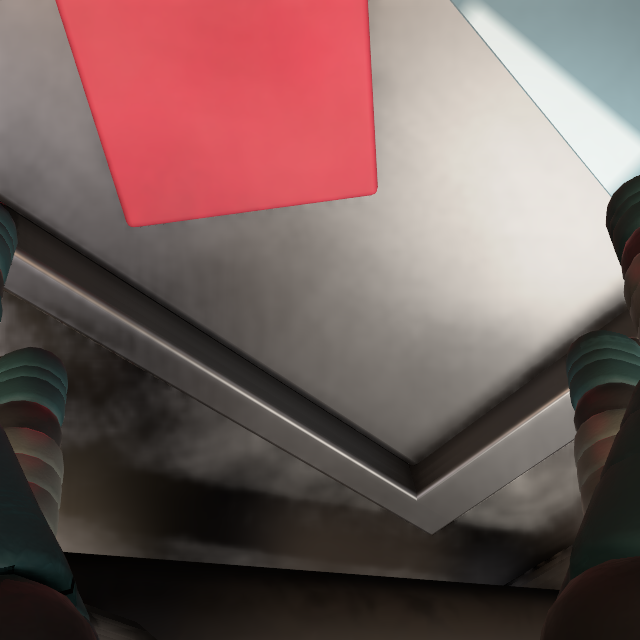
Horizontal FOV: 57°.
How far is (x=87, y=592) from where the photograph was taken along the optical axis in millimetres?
282

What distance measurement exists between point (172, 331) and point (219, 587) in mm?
141

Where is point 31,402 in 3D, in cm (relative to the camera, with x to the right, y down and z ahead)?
(-5.9, 1.7, 12.0)

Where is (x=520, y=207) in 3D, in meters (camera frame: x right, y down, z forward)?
(0.085, -0.048, 0.250)

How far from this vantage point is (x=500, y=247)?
260mm

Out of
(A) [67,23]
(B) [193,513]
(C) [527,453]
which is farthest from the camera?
(B) [193,513]

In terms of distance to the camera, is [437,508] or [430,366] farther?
[437,508]

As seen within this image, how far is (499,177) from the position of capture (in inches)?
9.52

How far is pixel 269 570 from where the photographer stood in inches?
12.92

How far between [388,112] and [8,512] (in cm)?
20.2

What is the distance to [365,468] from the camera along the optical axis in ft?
1.003

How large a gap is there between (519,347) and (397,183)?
111 mm

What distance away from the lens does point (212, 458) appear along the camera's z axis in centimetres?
34.1

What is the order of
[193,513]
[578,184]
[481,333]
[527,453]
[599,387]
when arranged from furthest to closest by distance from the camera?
[193,513]
[527,453]
[481,333]
[578,184]
[599,387]

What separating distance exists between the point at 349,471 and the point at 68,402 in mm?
150

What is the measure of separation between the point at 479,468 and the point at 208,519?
17.1 centimetres

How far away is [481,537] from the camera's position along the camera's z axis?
0.407 meters

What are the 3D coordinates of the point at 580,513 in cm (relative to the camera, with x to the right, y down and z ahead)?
(17.6, 13.1, 40.1)

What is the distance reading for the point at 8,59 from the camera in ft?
0.662

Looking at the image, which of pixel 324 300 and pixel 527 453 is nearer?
pixel 324 300

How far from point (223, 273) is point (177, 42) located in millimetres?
93

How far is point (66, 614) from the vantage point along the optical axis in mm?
47

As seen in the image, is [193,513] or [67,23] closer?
[67,23]
